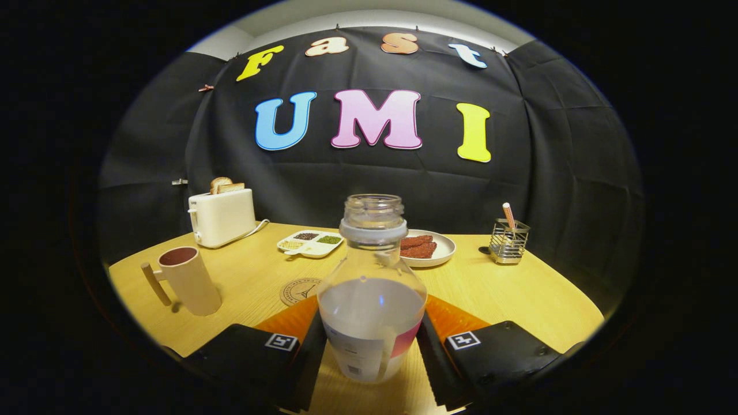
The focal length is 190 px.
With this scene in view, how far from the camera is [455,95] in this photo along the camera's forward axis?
0.596 metres

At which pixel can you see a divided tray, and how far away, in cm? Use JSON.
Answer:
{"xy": [310, 244], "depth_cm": 45.6}

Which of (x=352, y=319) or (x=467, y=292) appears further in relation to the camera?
(x=467, y=292)

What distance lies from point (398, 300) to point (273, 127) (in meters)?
0.880

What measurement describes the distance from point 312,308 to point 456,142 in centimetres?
75.6

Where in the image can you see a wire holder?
[509,242]

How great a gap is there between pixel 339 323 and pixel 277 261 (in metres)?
0.355

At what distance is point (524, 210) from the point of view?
0.677m

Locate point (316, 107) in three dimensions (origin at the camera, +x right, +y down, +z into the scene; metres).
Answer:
(-0.235, -0.510, 0.635)

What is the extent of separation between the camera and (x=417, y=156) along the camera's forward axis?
65.6 cm

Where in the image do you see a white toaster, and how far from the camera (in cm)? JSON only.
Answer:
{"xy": [223, 217], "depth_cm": 40.8}

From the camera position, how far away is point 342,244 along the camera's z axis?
0.491 metres

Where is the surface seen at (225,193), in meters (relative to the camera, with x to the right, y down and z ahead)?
(-0.419, -0.070, 0.411)

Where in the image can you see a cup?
(188, 280)

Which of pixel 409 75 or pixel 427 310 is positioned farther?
pixel 409 75

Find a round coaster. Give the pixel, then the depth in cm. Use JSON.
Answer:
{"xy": [300, 290], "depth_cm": 26.8}

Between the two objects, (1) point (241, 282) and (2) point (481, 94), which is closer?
(1) point (241, 282)

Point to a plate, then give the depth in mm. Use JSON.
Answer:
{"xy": [443, 249], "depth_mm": 439}

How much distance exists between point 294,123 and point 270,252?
0.602 m

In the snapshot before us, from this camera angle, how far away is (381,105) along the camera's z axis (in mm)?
622

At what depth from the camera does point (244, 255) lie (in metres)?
0.384

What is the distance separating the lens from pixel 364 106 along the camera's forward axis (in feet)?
2.050

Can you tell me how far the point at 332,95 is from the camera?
622mm
